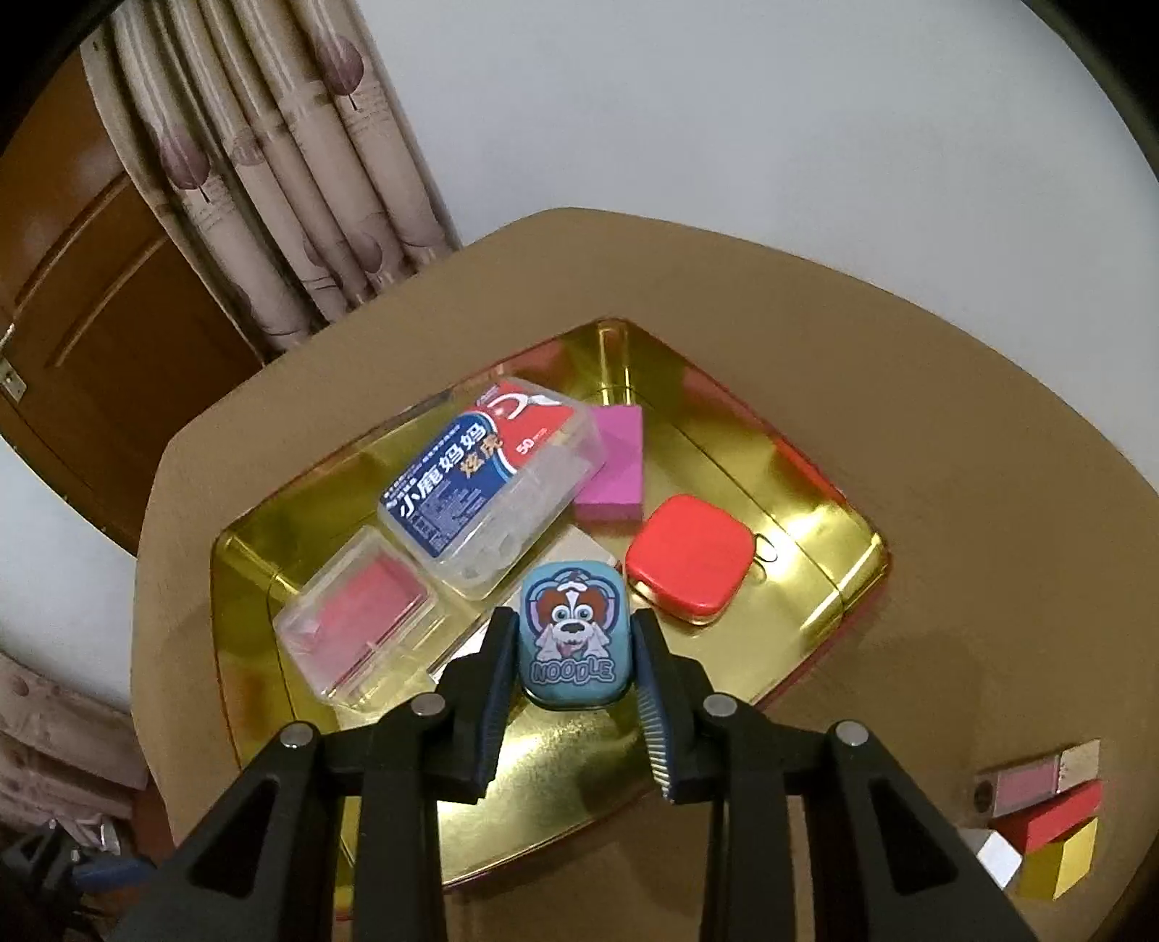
The small blue NOODLE dog tin at <573, 606> sits 0.113 metres from the camera.
For the small blue NOODLE dog tin at <573, 606>, the width is 0.028 metres.
